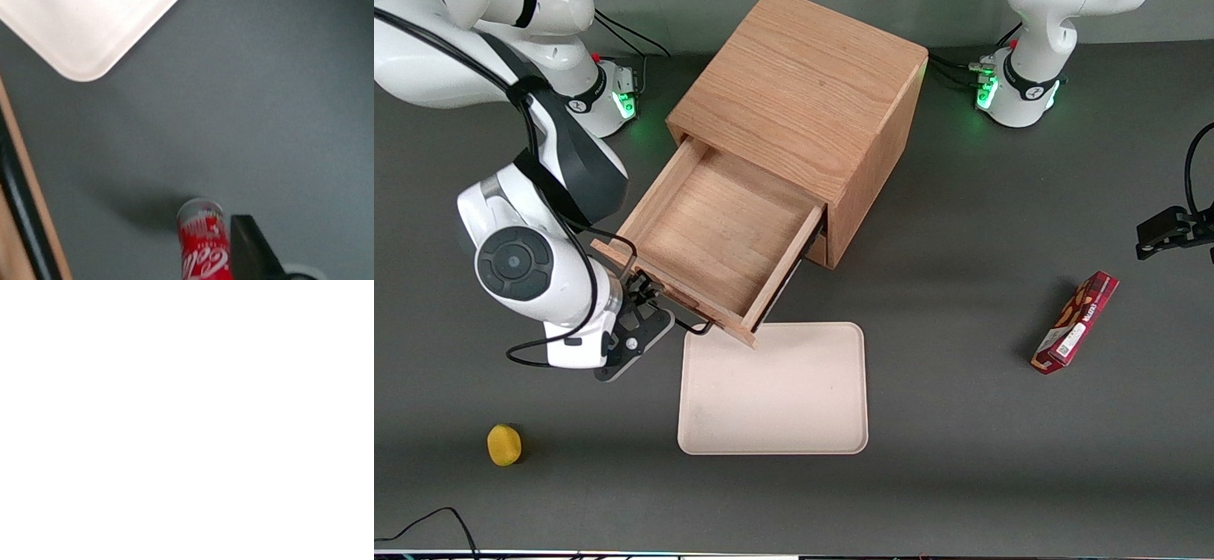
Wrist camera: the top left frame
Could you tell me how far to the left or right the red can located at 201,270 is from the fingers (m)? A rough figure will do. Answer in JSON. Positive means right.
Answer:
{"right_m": 0.07}
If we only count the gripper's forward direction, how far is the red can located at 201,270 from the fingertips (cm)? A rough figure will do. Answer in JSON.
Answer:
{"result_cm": 19}
